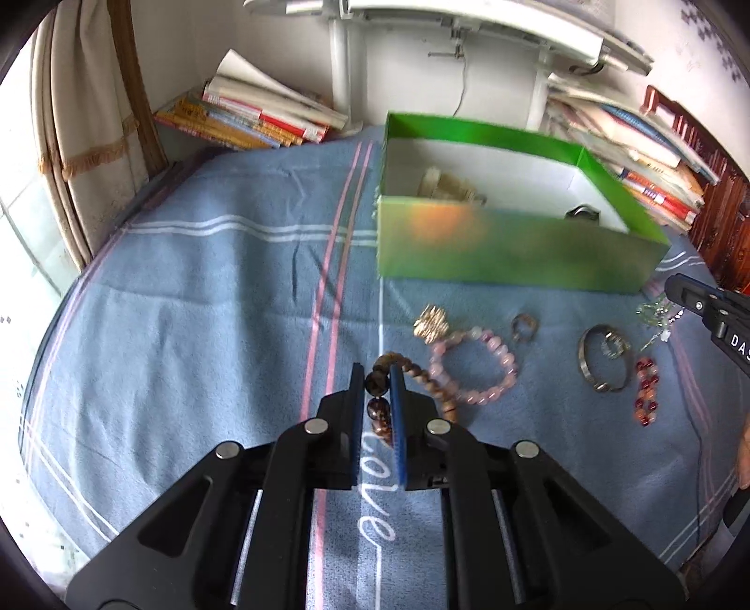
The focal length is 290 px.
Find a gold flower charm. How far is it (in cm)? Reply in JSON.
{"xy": [431, 327], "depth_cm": 18.3}
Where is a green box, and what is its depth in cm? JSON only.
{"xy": [519, 238], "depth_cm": 17.7}
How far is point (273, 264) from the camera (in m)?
0.236
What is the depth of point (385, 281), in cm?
22.3
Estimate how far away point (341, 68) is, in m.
0.349
